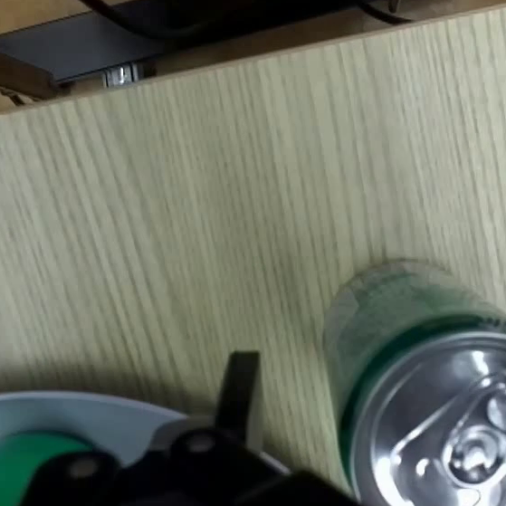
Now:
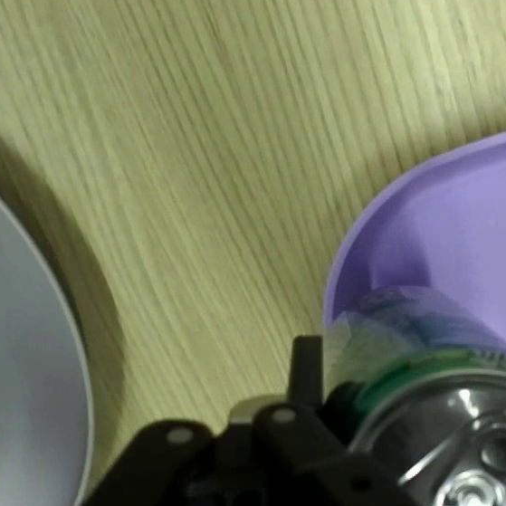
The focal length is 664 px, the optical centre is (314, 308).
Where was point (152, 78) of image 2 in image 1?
hidden
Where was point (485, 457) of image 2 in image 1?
moved
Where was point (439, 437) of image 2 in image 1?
moved
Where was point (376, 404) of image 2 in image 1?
moved
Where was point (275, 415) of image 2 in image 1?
on the gripper
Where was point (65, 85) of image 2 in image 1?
hidden
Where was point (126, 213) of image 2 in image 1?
out of view
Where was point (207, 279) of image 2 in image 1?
out of view
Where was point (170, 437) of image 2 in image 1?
on the gripper
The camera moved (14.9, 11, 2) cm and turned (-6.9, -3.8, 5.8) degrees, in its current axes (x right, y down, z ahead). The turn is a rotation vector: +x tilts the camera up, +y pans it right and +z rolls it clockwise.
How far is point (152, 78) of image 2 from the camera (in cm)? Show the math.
In image 1: hidden, so can't triangulate
Estimated depth ~ 23.9 cm
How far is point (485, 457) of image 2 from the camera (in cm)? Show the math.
In image 1: it moved, so can't triangulate
Estimated depth ~ 13.5 cm
